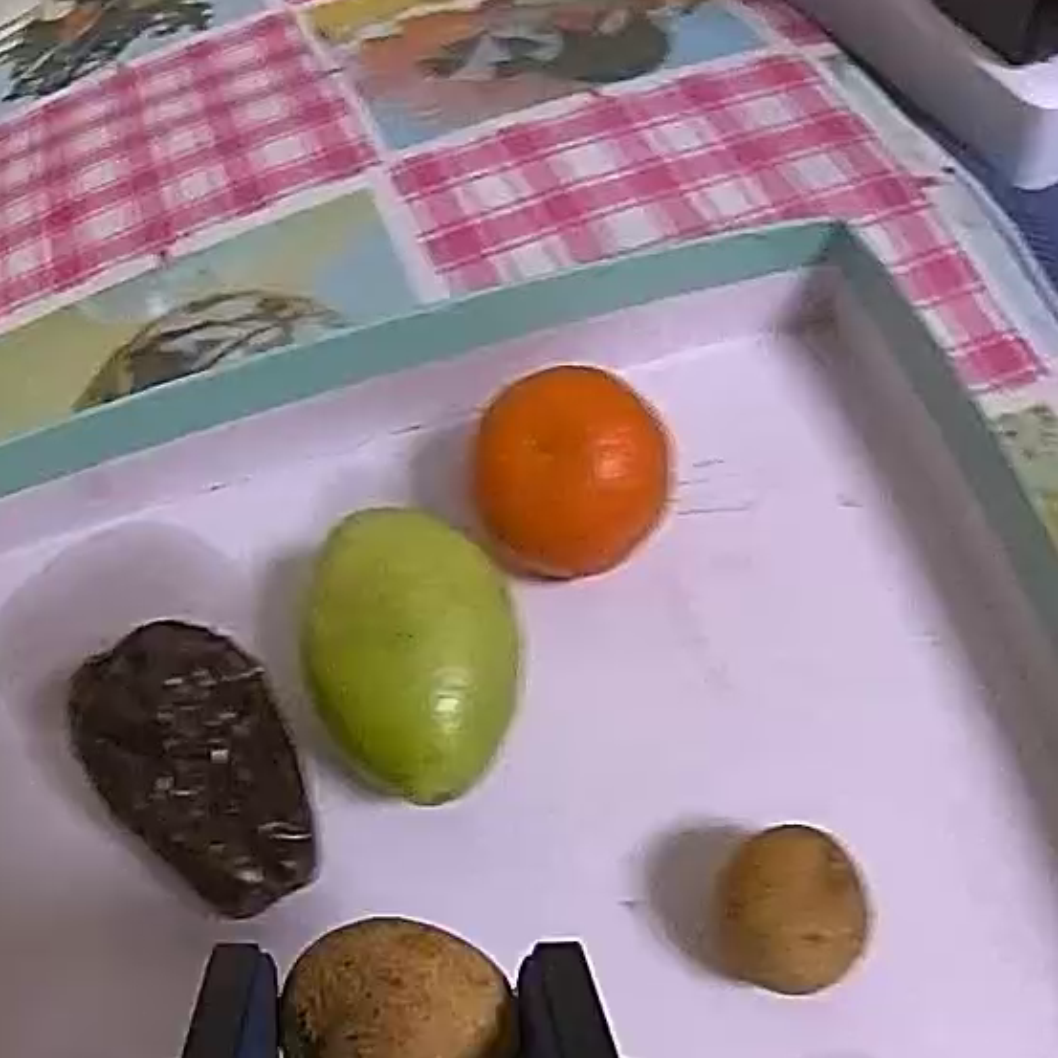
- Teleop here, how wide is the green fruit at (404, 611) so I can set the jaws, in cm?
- The green fruit at (404, 611): about 3.6 cm.
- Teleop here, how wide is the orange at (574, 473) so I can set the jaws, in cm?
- The orange at (574, 473): about 3.6 cm.
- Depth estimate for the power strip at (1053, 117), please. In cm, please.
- Roughly 24.0 cm from the viewpoint.
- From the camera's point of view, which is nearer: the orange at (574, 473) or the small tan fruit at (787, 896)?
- The small tan fruit, I think.
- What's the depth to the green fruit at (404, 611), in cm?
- 19.3 cm or so.
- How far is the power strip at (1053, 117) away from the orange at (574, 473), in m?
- 0.178 m or so.
